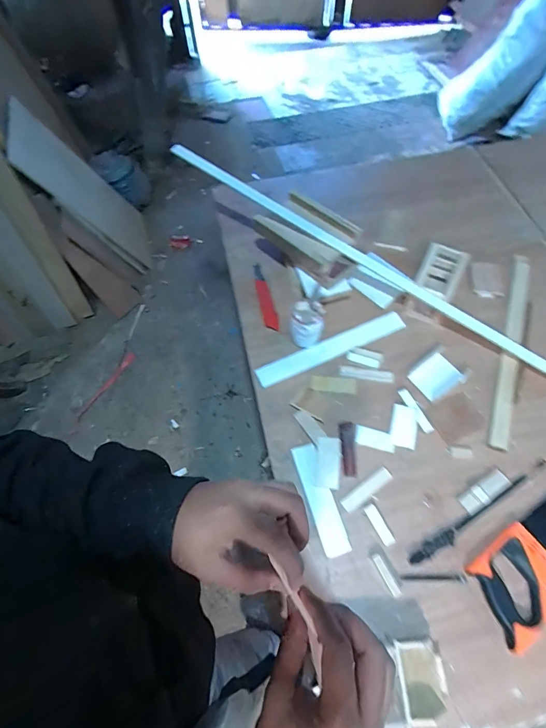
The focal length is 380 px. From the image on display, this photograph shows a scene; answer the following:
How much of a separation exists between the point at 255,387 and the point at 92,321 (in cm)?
132.2

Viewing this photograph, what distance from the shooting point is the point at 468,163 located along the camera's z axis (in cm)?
112.5

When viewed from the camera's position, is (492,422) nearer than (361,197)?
Yes

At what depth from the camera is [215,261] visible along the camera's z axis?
1.950m

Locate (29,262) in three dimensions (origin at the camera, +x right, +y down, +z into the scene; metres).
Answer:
(-1.049, -0.437, 1.628)

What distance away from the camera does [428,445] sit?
2.255 ft

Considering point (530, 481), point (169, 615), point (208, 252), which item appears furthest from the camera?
point (208, 252)

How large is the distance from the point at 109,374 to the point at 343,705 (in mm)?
1568

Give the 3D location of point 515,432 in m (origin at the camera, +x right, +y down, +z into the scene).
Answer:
(0.457, 0.129, 0.712)

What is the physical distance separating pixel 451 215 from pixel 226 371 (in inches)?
40.21

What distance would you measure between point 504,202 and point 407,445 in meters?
0.791

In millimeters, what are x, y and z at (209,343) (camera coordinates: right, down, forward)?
(-287, -95, 1710)

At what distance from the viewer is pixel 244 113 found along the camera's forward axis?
8.048 feet

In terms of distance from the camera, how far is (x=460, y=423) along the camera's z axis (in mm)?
705

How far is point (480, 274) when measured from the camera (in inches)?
33.98

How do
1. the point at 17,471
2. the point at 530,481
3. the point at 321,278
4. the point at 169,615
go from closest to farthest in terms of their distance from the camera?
the point at 17,471, the point at 169,615, the point at 530,481, the point at 321,278

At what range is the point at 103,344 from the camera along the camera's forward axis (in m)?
1.707

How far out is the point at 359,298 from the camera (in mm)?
847

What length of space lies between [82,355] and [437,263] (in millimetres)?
1511

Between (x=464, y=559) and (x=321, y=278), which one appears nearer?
(x=464, y=559)

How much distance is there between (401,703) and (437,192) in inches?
43.19

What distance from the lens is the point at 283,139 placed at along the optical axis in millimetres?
2380
